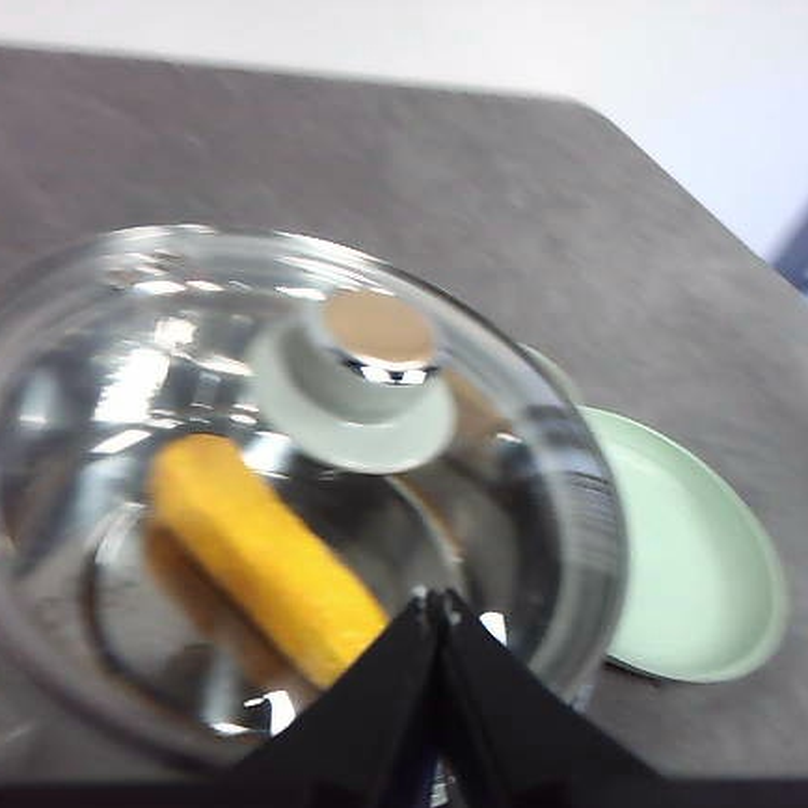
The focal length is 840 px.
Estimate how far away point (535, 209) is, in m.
0.82
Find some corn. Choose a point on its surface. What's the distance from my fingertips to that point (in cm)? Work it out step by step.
Where the fingertips would meet: at (436, 618), depth ≈ 13.3 cm
Corn: at (265, 555), depth ≈ 29.2 cm
Forward = object depth − fingertip depth = 29.2 − 13.3 = 15.9 cm
Right of the fingertips ≈ -5.9 cm
Down from the fingertips ≈ 1.0 cm
Distance = √(forward² + right² + down²) = √(15.9² + (-5.9)² + 1.0²) = 17.0 cm
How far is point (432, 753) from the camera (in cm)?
11.6
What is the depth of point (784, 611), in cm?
50.9
